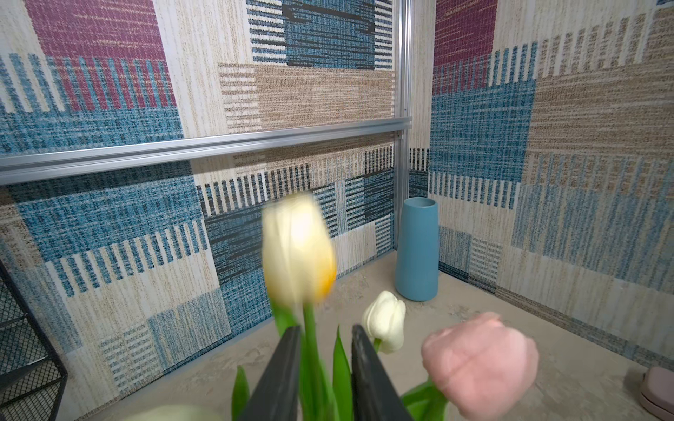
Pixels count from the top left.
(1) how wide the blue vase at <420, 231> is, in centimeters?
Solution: 8.8 centimeters.
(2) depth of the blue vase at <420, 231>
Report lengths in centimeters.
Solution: 50.7 centimeters.
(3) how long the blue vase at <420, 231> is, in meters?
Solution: 0.225 meters.
